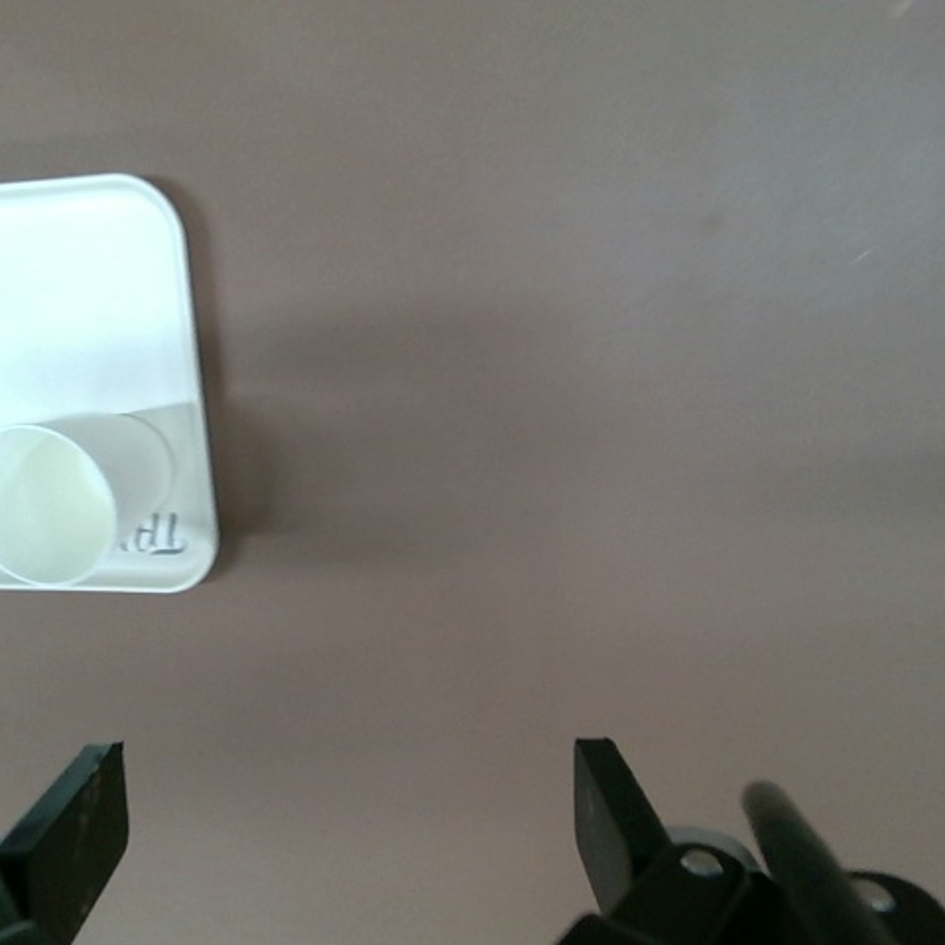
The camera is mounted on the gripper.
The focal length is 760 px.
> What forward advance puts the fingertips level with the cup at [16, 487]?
21.5 cm more.
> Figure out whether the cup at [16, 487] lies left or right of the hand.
The answer is left.
